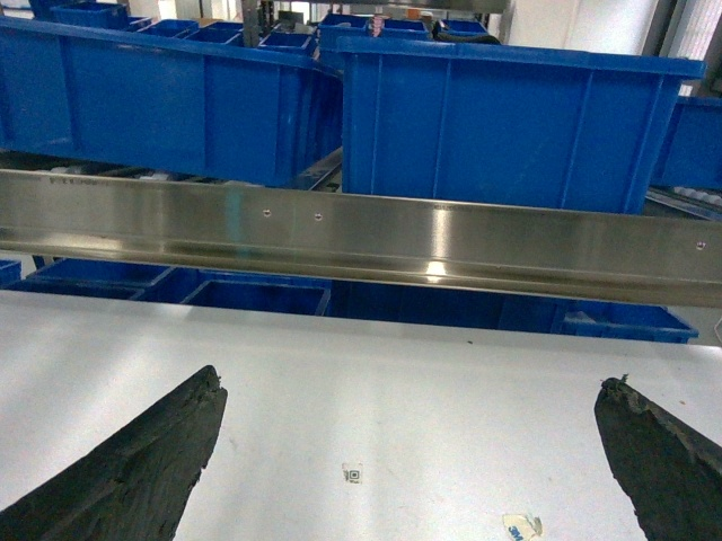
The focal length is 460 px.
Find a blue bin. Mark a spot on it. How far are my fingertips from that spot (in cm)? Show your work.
Where the fingertips would meet: at (409, 384), depth ≈ 10.1 cm
Blue bin: at (522, 126), depth ≈ 45.3 cm
Forward = object depth - fingertip depth = 45.3 - 10.1 = 35.2 cm
Right of the fingertips ≈ 14.4 cm
Down from the fingertips ≈ -17.8 cm
Distance = sqrt(forward^2 + right^2 + down^2) = sqrt(35.2^2 + 14.4^2 + (-17.8)^2) = 42.0 cm
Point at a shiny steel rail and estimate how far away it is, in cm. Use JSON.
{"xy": [487, 237], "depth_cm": 44.4}
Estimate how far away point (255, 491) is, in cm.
37.5
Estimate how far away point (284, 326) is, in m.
0.58
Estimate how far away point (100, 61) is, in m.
0.58
